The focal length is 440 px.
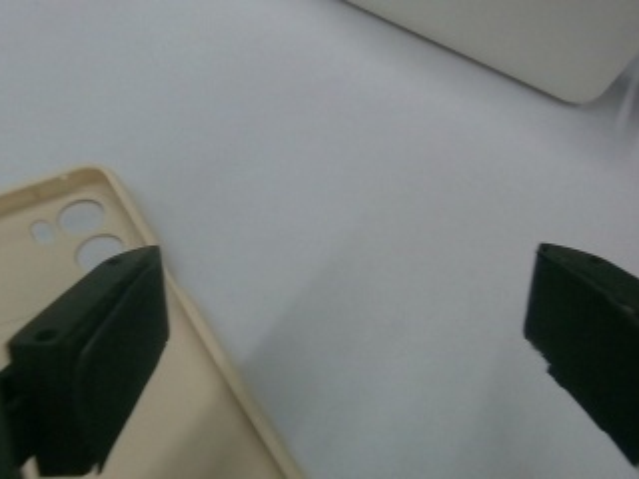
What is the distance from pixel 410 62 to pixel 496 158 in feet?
0.312

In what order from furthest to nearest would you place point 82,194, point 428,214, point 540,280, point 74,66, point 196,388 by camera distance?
point 74,66
point 428,214
point 82,194
point 196,388
point 540,280

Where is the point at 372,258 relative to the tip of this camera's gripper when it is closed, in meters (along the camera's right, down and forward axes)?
(0.017, 0.001, 0.074)

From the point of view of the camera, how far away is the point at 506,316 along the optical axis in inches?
7.15

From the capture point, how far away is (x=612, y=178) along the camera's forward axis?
0.816 ft

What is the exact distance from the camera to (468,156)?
241 mm

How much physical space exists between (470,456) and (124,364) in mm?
121

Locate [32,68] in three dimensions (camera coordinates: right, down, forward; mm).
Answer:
(-154, -92, 226)

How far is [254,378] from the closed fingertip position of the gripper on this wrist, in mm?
60

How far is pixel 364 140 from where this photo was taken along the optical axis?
0.770 feet

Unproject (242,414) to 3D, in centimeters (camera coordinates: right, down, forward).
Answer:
(-2.5, 5.7, 14.1)

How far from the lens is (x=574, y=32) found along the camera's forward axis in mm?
254

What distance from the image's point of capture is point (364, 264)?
0.186 metres

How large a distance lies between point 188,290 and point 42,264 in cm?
5.6

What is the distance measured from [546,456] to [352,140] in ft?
0.536

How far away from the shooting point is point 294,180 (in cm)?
20.9

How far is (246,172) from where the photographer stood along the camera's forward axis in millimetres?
207

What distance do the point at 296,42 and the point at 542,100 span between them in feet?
0.541

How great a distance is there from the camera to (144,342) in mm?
82

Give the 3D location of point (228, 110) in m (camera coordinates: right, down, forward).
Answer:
(-0.049, -0.069, 0.232)

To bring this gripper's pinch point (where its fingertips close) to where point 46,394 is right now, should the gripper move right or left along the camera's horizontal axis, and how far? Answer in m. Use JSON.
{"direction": "left", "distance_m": 0.044}

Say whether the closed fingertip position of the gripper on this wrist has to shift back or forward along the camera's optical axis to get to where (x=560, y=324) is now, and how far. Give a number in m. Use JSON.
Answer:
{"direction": "back", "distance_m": 0.028}

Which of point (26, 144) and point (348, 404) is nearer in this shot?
point (348, 404)

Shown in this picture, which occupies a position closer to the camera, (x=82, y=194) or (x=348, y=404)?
(x=348, y=404)

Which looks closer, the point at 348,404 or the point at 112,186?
the point at 348,404

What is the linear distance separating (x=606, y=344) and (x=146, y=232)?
15.8 cm

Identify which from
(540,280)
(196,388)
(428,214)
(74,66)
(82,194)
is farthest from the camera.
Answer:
(74,66)
